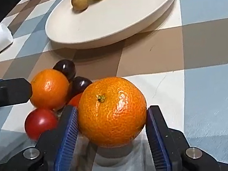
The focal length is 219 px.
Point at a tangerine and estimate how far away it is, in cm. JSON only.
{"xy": [112, 111], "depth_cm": 10.8}
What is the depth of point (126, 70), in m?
0.208
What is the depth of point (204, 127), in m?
0.135
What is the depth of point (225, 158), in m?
0.113
